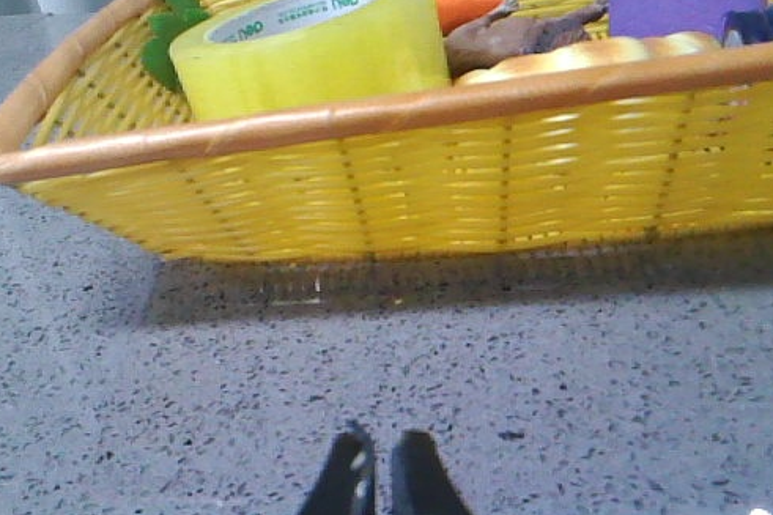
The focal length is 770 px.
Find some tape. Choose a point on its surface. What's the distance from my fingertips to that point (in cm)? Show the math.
Where the fingertips would meet: pixel (377, 487), depth ≈ 11.7 cm
Tape: pixel (355, 35), depth ≈ 28.6 cm
Ahead = object depth - fingertip depth = 28.6 - 11.7 = 16.9 cm
Right of the fingertips ≈ -0.7 cm
Down from the fingertips ≈ -12.2 cm
Distance = √(ahead² + right² + down²) = √(16.9² + (-0.7)² + (-12.2)²) = 20.9 cm
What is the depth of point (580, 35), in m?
0.35
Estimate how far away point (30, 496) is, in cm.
19.4
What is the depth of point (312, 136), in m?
0.20
